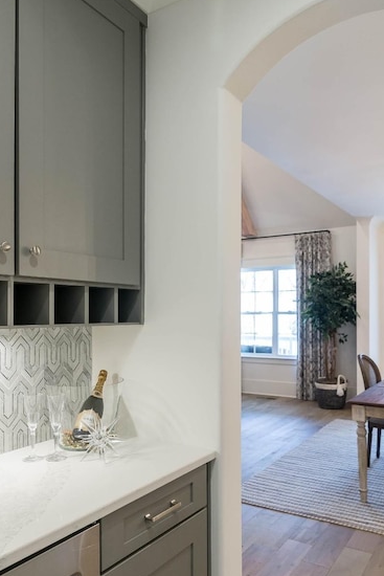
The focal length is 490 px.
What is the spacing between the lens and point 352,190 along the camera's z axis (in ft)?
17.6

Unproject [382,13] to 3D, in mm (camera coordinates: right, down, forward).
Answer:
(884, -1270, 2270)

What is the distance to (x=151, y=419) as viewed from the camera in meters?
1.95

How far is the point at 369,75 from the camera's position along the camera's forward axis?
2.86 metres

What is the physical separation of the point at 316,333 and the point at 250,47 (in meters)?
5.99

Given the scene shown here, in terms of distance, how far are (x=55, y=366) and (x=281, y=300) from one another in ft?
20.2

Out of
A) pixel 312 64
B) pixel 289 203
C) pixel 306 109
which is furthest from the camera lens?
pixel 289 203

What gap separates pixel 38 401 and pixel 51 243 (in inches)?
23.0

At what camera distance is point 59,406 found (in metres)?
1.75

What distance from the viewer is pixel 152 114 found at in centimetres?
202

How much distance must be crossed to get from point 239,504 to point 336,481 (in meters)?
2.43

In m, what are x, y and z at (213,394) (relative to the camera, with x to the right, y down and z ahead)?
(0.08, 0.40, 1.79)

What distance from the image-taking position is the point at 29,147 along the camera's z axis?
1505 millimetres

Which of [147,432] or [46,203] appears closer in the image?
[46,203]

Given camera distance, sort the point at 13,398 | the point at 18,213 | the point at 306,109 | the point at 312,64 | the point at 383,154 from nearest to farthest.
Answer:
the point at 18,213 < the point at 13,398 < the point at 312,64 < the point at 306,109 < the point at 383,154

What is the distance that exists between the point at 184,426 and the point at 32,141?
1.14 metres

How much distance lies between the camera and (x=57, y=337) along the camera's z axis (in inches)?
78.8

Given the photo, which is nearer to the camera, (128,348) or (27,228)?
(27,228)

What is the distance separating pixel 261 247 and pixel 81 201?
651 cm

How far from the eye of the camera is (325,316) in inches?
274

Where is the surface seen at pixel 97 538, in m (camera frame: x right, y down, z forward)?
(-0.25, 0.66, 1.27)

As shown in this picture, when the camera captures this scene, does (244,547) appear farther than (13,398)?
Yes

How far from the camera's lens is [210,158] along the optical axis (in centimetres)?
185
